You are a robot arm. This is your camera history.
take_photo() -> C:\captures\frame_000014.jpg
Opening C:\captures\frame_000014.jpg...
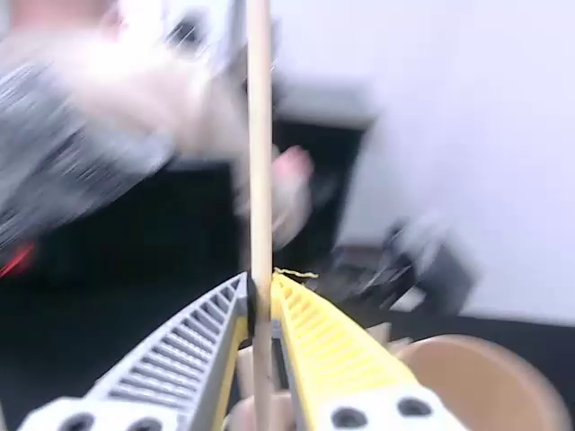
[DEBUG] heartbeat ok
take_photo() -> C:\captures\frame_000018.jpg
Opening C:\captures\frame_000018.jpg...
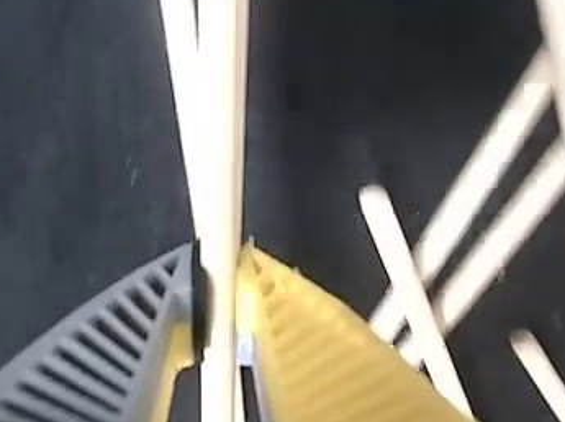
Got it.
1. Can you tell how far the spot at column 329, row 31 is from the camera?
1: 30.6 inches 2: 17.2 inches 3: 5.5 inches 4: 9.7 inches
3
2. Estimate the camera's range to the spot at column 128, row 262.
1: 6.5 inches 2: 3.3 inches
1
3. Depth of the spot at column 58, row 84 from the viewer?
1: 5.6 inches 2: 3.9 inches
1
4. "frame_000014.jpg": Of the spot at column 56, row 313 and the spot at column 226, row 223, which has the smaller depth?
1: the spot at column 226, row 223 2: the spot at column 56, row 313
2
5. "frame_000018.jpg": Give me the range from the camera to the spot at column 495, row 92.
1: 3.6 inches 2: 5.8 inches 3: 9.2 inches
2
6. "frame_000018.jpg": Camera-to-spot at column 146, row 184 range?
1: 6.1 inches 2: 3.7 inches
1
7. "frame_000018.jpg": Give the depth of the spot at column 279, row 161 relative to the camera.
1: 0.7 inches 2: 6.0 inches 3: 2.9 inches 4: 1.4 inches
2
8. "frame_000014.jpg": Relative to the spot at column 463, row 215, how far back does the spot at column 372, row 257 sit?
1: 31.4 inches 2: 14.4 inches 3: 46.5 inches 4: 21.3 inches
4
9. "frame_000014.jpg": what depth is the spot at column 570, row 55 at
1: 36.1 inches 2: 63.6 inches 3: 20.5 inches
1
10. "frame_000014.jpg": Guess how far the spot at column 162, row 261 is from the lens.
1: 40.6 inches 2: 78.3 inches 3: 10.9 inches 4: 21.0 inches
4
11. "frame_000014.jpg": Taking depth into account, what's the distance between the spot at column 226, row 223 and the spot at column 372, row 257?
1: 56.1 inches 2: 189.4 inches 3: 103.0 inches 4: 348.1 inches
1
